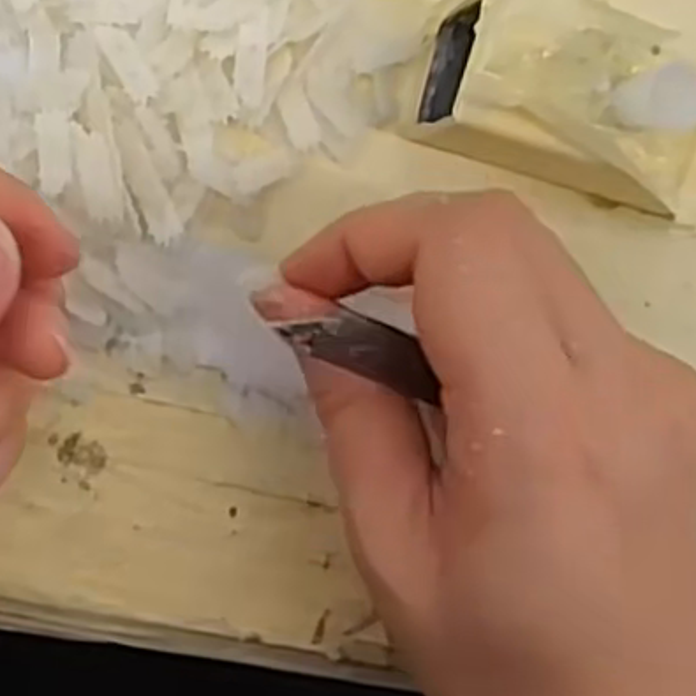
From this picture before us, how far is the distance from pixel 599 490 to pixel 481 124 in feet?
0.279

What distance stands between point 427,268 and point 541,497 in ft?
0.140

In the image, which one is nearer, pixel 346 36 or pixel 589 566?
pixel 589 566

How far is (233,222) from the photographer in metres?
0.250

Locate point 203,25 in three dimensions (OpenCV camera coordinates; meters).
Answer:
(-0.033, -0.073, 0.236)

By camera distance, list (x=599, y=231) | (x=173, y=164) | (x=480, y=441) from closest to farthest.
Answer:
1. (x=480, y=441)
2. (x=173, y=164)
3. (x=599, y=231)

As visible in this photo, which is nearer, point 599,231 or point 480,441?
point 480,441

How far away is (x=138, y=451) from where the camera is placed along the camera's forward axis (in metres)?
0.248

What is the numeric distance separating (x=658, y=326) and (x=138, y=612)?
0.146 meters

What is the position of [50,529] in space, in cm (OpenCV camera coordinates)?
(-6.8, 4.1, 24.4)

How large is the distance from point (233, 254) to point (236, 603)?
8.1 centimetres

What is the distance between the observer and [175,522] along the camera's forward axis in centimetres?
25.3

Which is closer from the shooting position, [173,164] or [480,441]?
[480,441]

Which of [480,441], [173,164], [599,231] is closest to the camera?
[480,441]

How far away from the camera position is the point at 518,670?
199 millimetres

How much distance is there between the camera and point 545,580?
190mm

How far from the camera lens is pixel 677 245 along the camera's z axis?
11.19 inches

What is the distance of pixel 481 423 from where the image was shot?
0.190m

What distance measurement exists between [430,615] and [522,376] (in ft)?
0.168

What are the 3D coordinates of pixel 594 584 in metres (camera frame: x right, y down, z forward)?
(0.040, 0.038, 0.192)

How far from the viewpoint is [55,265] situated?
0.175 m

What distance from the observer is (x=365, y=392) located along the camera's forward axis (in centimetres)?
21.7

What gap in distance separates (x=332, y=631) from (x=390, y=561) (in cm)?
5.8
